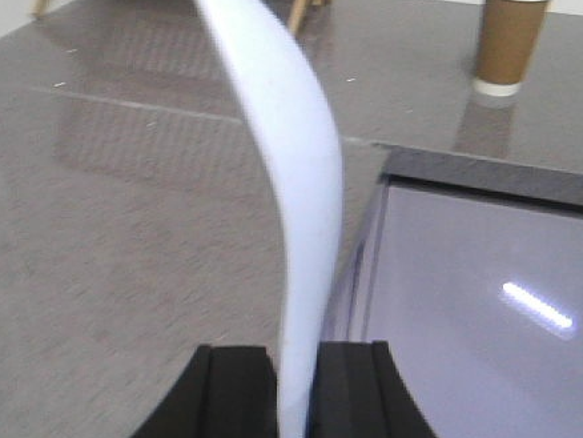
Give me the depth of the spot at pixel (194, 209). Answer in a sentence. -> The spot at pixel (194, 209) lies at roughly 25.9in from the camera.
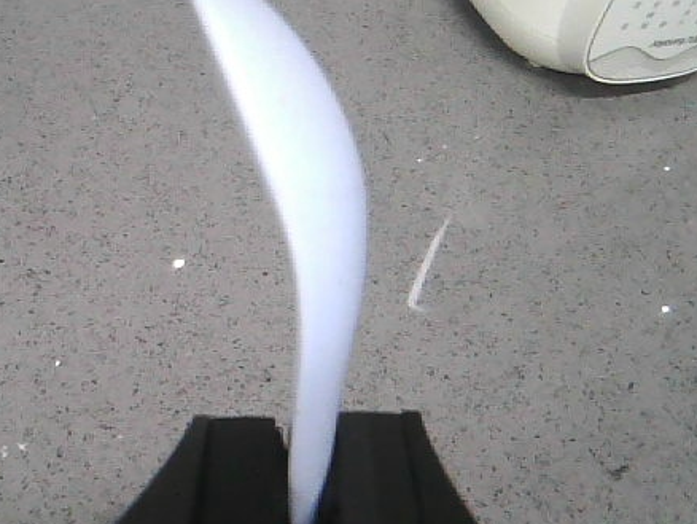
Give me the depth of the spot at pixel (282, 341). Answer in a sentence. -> The spot at pixel (282, 341) lies at roughly 16.6in from the camera.
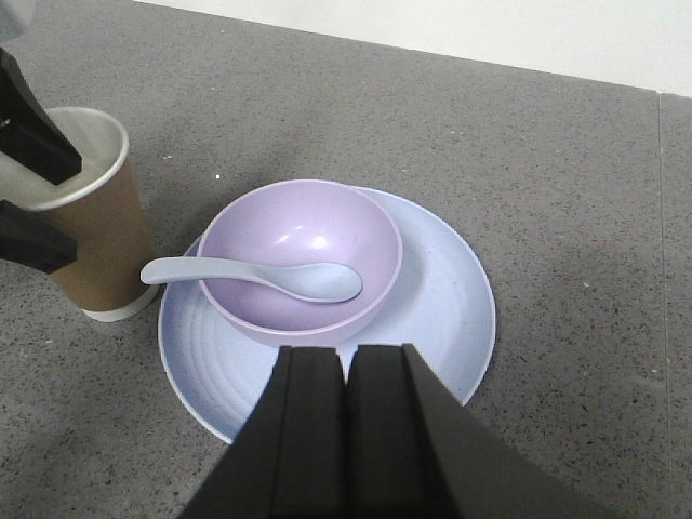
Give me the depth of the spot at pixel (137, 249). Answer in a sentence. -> The spot at pixel (137, 249) lies at roughly 13.9in from the camera.
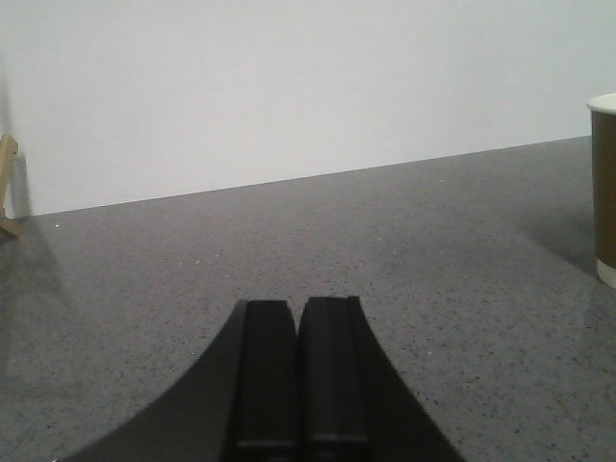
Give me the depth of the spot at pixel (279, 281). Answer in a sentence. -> The spot at pixel (279, 281) lies at roughly 16.4in from the camera.
